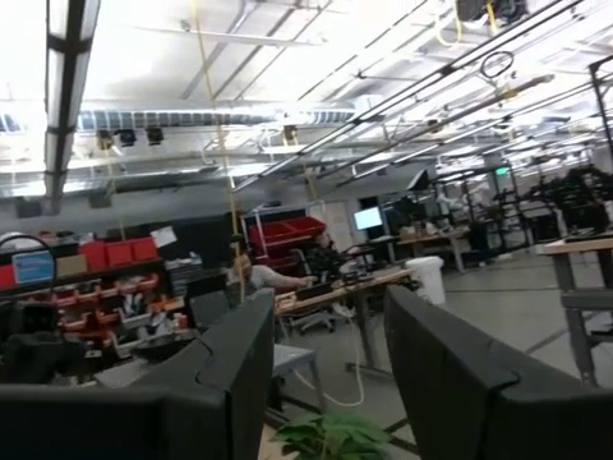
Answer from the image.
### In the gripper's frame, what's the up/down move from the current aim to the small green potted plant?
Down: 23.3 centimetres.

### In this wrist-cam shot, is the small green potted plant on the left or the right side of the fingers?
Right.

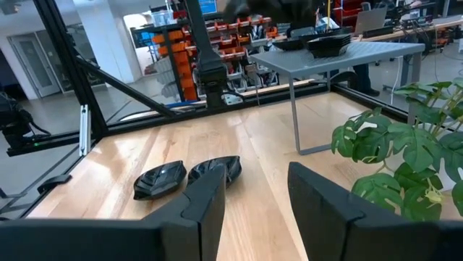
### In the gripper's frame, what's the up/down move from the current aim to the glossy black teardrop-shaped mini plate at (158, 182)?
Down: 15.5 centimetres.

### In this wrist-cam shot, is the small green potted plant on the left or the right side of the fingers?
Right.

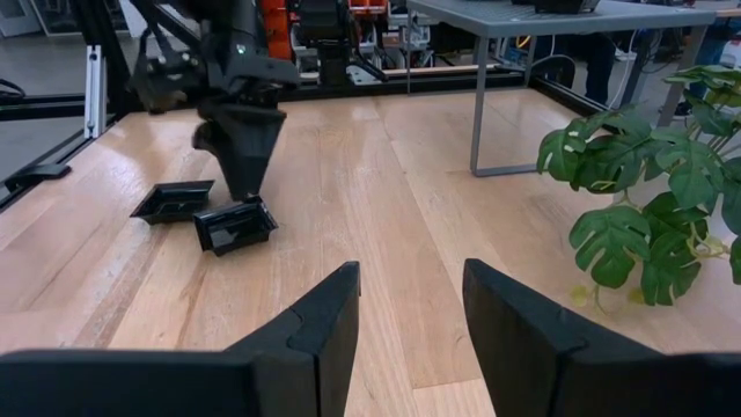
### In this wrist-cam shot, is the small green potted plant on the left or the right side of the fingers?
Right.

